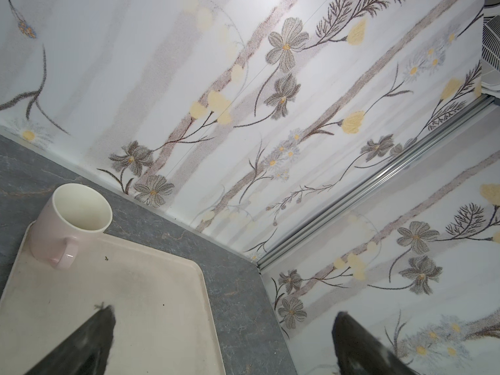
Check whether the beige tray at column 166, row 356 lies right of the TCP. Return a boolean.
False
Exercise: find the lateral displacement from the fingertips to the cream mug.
The TCP must translate sideways to align with the cream mug, by 22.5 centimeters to the left.
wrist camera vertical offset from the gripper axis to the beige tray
In the gripper frame, the vertical correction needed to align with the beige tray is 31.0 centimeters down.
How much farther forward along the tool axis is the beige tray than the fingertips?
Only counting the approach direction, the beige tray is forward of the fingertip plane by 15.5 centimeters.
